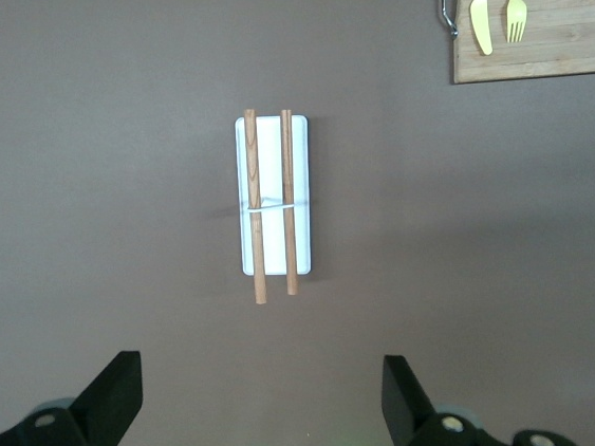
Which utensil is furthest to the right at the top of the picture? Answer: A yellow fork
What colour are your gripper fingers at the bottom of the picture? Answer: Black
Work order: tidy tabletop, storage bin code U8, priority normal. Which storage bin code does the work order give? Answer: U8
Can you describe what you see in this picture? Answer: Two wooden sticks lie across a white rectangular tray on a grey-brown surface, with a yellow knife and fork on a wooden board at the top right and two black gripper fingers at the bottom.
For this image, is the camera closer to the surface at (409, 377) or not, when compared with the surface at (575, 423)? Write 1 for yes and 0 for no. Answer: 1
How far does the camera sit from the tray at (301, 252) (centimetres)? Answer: 62.5cm
